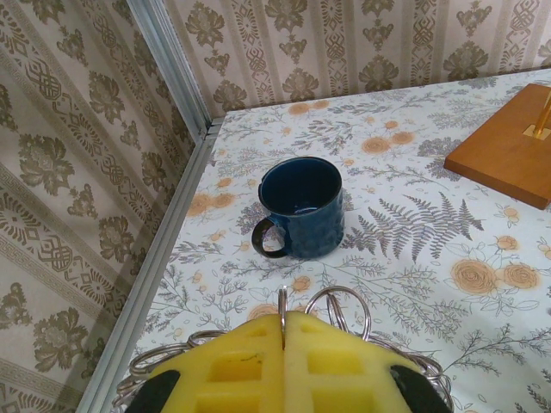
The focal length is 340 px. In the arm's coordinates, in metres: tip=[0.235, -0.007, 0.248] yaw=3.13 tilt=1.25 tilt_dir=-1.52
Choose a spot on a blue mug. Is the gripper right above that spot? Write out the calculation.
Blue mug: at (301, 189)
Where the gripper would land: below the image
Error right in the image ≈ -0.011 m
Error up in the image ≈ 0.258 m
Image right, in the arm's axes = (cos(yaw), sin(yaw)) = (cos(3.13), sin(3.13)) = (-1.000, 0.012)
Image up, in the arm's axes = (-sin(yaw), cos(yaw)) = (-0.012, -1.000)
Move = error right × image right + error up × image up = -0.011 × (-1.000, 0.012) + 0.258 × (-0.012, -1.000) = (0.008, -0.258) m
New position = tip + move = (0.235, -0.007) + (0.008, -0.258) = (0.243, -0.265) m
Distance to move = √(0.008² + (-0.258)²) = 0.258 m
Lined up (within 0.02 m)? 0.258 ≥ 0.02, so no
